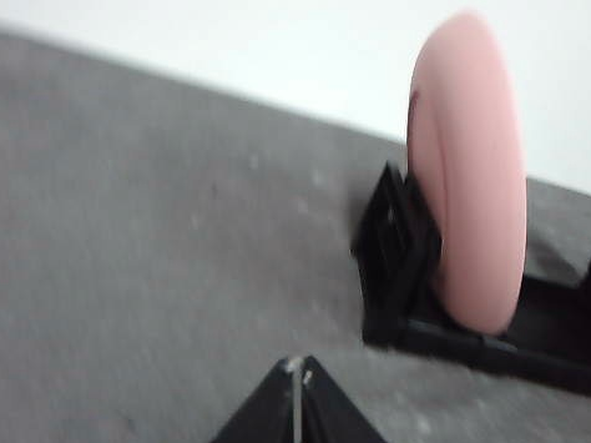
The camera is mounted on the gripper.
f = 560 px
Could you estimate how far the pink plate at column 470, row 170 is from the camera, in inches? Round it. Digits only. 11
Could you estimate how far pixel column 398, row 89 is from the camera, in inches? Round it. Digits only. 29
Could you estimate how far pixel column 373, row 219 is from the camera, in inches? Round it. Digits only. 17
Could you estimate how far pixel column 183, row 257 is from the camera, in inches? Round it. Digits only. 14
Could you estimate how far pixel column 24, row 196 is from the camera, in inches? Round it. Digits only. 15
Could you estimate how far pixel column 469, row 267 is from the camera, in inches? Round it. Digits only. 11
